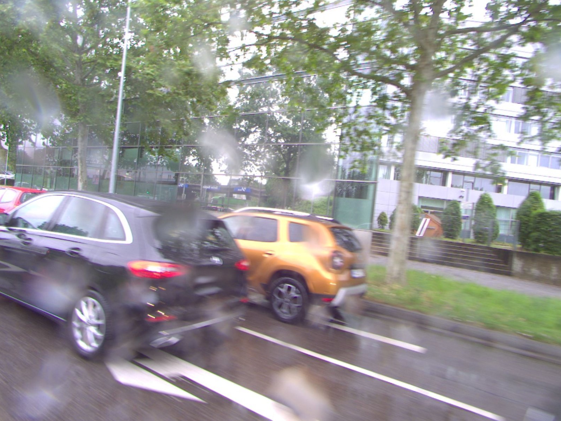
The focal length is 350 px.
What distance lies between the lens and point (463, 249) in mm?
16559

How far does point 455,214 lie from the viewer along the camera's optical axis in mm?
21729

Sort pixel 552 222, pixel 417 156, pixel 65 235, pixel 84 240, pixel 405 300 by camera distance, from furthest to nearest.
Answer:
1. pixel 552 222
2. pixel 417 156
3. pixel 405 300
4. pixel 65 235
5. pixel 84 240

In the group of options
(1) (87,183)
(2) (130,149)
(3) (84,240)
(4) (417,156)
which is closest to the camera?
(3) (84,240)

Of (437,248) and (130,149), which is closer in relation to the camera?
(437,248)

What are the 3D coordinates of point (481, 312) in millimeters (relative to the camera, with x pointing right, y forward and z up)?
(3875, 6571, -1894)

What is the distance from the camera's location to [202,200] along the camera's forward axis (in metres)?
24.6

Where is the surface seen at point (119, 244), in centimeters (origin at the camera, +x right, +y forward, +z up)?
(-146, 316, -30)

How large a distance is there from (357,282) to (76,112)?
15.9 m

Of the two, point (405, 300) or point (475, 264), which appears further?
point (475, 264)

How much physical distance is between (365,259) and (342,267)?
0.64 meters

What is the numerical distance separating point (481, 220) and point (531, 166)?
109ft

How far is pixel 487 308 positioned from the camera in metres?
6.49

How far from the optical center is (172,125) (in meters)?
16.6

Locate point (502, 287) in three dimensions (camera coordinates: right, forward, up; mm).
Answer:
(7219, 11062, -2419)

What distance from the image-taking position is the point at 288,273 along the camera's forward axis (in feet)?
18.2

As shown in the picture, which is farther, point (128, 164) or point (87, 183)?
point (128, 164)

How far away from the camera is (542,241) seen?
14.3 m

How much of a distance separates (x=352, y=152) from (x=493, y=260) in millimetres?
8461

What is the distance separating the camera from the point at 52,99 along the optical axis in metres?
15.1

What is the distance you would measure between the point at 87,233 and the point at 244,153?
2755 cm

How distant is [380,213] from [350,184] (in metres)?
16.5

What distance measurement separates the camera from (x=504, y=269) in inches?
586
